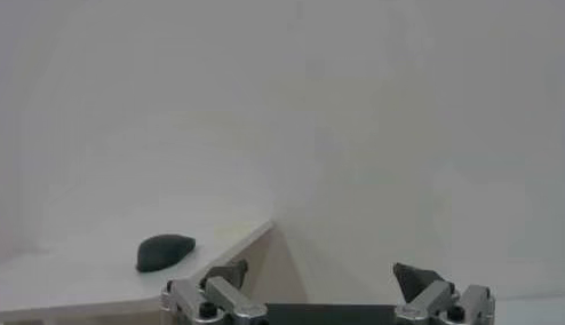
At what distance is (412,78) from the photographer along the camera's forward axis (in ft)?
2.02

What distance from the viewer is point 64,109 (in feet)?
2.69

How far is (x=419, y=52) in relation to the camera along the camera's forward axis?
1.992 ft

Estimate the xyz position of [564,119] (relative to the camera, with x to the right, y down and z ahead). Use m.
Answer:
(0.440, -0.067, 0.558)

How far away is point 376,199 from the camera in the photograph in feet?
2.17

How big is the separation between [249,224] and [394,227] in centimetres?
26.1

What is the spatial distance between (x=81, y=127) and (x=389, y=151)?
63.2 centimetres

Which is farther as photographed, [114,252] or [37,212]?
[37,212]

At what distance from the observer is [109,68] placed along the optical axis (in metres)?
0.78

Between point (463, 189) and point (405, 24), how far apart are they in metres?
0.29

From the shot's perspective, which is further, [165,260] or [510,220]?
[510,220]

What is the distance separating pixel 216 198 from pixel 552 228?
23.65 inches

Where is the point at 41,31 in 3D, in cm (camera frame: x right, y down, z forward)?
(-48.7, -26.4, 80.1)

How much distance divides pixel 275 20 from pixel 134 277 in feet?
1.55

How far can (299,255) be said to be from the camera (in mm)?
724

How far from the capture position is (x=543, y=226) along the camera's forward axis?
58.4cm

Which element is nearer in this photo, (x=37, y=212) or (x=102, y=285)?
(x=102, y=285)

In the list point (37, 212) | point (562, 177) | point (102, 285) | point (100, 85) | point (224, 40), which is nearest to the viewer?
point (102, 285)

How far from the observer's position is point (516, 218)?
0.59 m

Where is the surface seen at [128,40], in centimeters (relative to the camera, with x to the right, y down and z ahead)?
(-29.6, -23.4, 75.3)

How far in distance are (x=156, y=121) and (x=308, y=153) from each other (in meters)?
0.32

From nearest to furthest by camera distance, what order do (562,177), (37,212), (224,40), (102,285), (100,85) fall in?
(102,285), (562,177), (224,40), (100,85), (37,212)

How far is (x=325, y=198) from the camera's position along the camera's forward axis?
69.0 centimetres
